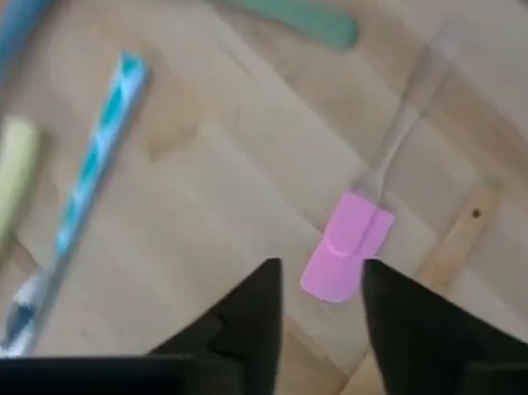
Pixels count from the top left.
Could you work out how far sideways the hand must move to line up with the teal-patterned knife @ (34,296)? left by 6.1 inches
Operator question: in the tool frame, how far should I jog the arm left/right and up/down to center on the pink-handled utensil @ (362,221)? right by 1.3 inches / down by 1.2 inches
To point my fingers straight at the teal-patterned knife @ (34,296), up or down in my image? down
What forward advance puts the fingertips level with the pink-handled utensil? 4.5 inches
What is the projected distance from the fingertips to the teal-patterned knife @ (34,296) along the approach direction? 3.9 inches
